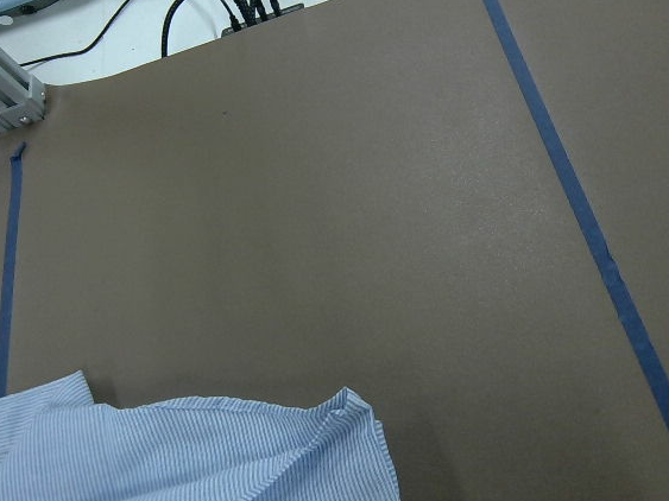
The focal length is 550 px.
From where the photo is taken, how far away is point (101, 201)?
418 mm

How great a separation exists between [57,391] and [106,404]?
0.047 meters

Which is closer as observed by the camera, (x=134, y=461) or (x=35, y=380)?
(x=134, y=461)

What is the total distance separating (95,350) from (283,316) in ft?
0.437

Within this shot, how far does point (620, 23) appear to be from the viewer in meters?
0.371

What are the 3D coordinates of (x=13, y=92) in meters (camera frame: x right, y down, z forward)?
(-0.256, -0.127, 0.433)

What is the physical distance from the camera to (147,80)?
45.7 centimetres

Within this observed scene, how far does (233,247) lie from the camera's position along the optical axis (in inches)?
14.68

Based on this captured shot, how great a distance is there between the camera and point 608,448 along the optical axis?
27.8cm

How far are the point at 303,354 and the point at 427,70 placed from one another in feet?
0.719

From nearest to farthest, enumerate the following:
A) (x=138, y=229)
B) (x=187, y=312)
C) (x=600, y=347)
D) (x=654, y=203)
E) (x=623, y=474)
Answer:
1. (x=623, y=474)
2. (x=600, y=347)
3. (x=654, y=203)
4. (x=187, y=312)
5. (x=138, y=229)

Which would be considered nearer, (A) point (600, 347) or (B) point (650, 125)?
(A) point (600, 347)

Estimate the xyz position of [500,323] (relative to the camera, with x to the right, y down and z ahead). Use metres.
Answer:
(0.094, 0.041, 0.314)

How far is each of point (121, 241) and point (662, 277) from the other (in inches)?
13.71

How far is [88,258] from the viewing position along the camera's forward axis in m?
0.400

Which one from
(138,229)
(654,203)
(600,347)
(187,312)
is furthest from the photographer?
(138,229)

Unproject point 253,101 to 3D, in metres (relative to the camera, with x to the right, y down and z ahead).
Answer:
(-0.062, -0.115, 0.421)

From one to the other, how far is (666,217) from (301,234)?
0.713ft

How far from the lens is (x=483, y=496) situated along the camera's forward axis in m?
0.283

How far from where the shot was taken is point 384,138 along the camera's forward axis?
380 millimetres

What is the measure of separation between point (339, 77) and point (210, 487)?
29.0cm

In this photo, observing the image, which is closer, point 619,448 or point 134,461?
point 619,448

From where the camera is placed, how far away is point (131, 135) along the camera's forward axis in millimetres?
437
